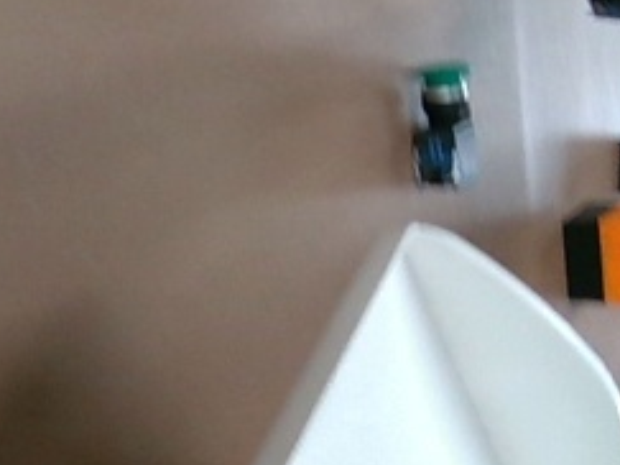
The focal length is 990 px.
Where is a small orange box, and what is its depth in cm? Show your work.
Pixel: (616, 236)
Edges: (610, 202), (618, 302)
Apparent span = sqrt((618 - 610)^2 + (302 - 202)^2) = 100 px
Physical span: about 9.0 cm
Distance from the camera = focal length * physical span / apparent span = 990 * 9.0 / 100 = 89.1 cm
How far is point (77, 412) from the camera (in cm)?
42.5
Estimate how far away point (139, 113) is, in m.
0.45
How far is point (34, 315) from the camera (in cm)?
40.6
